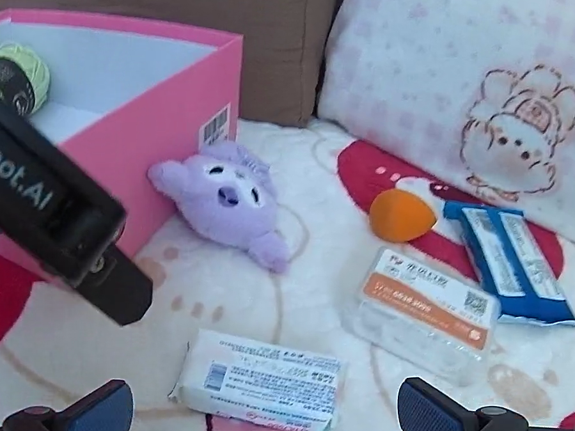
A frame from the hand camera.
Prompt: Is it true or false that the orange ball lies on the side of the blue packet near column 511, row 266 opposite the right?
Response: True.

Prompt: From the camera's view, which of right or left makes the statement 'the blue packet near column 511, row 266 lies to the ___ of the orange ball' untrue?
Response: Left.

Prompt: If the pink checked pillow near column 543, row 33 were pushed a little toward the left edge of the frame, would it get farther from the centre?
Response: No.

